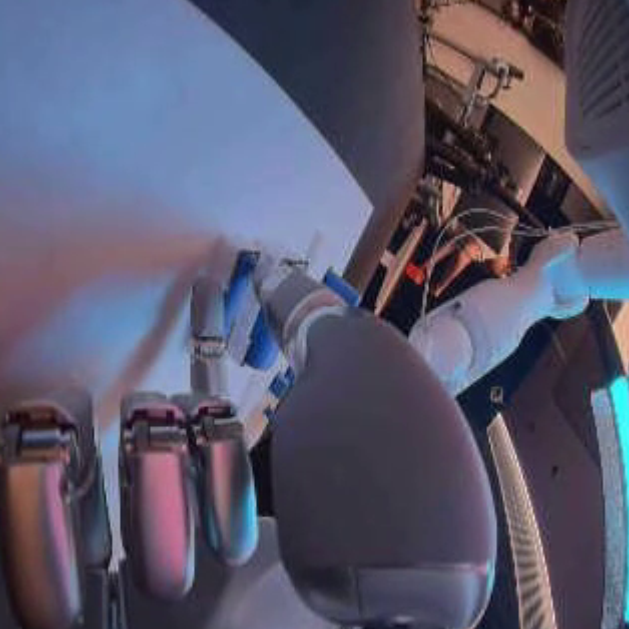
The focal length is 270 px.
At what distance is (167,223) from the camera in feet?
0.317

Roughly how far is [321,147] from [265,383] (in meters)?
0.213

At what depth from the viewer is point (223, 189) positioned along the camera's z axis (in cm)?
11.7

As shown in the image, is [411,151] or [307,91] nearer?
[307,91]

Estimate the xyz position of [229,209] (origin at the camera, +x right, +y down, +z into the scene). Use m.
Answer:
(-0.040, -0.043, 0.126)

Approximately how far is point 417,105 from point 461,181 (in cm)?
34.9

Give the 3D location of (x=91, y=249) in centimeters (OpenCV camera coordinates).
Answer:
(-7.3, -2.1, 7.0)

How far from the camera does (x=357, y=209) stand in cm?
30.8

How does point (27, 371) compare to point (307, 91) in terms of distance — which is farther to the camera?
point (307, 91)

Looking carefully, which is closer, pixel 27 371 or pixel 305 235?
pixel 27 371

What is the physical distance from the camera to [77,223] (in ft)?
0.203

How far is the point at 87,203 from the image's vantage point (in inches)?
2.47

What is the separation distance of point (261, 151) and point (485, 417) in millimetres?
3275

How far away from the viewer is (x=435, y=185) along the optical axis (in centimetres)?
119.8

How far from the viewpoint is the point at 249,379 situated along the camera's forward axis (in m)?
0.259

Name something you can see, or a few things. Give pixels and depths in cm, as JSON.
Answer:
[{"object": "blue block", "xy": [247, 309], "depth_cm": 15.8}]

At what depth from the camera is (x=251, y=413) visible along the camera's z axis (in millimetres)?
318

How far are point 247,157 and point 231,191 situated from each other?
1.5cm
